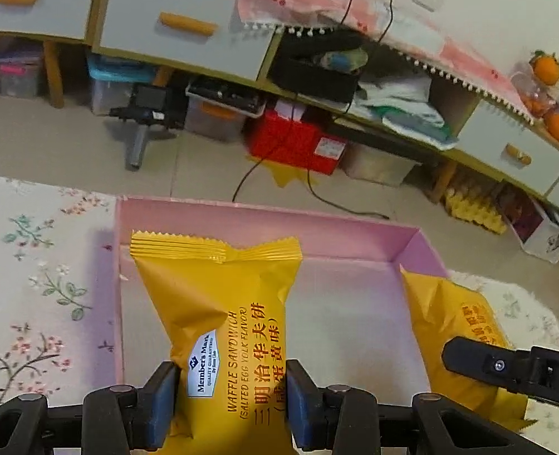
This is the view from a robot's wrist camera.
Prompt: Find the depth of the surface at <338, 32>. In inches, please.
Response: 33in

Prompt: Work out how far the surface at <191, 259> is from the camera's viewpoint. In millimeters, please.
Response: 150mm

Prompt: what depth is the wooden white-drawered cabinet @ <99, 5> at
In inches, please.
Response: 28in

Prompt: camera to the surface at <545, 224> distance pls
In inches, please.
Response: 49in

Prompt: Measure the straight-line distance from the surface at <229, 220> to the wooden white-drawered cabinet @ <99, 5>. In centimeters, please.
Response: 71cm

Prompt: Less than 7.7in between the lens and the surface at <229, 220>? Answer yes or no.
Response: no

